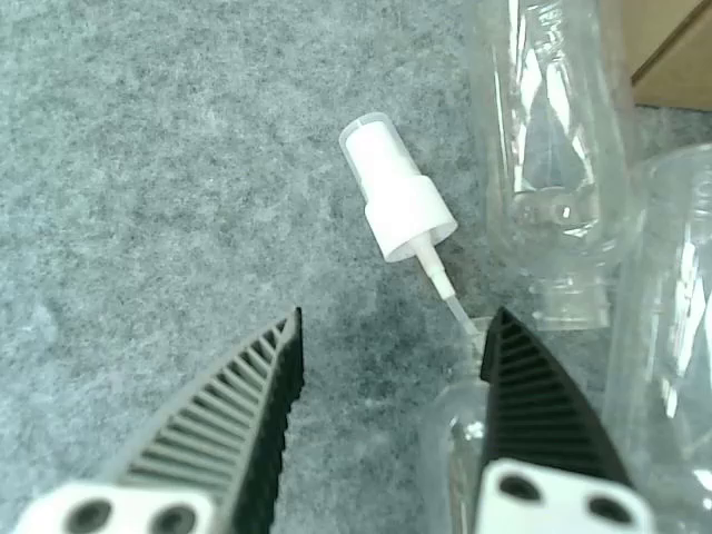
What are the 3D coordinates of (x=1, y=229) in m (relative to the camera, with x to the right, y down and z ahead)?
(-0.115, -0.013, 0.163)

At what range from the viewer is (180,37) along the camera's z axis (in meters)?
0.183

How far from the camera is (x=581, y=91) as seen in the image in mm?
143

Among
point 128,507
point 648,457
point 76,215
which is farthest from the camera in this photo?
point 76,215

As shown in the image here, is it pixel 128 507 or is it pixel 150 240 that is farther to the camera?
pixel 150 240

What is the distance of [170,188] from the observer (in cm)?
16.6

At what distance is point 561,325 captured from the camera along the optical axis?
0.490ft

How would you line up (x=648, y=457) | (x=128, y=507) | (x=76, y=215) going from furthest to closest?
(x=76, y=215), (x=648, y=457), (x=128, y=507)

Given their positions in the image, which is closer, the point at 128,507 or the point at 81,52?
the point at 128,507

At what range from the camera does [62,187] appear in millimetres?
167

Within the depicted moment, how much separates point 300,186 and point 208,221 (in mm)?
32

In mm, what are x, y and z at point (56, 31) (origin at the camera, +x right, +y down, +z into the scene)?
(-112, -89, 186)

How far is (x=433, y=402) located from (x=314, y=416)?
0.114 feet

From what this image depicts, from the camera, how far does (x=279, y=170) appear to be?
0.545ft

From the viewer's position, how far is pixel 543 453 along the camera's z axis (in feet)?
0.285

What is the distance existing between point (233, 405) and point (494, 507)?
52mm

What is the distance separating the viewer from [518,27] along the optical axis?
0.154 metres

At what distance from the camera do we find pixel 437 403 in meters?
0.145

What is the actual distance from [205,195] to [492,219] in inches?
3.66

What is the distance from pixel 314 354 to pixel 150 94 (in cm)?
10.9

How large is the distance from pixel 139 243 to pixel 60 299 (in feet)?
0.095

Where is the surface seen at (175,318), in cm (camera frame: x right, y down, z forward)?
(-5.5, 1.5, 15.3)
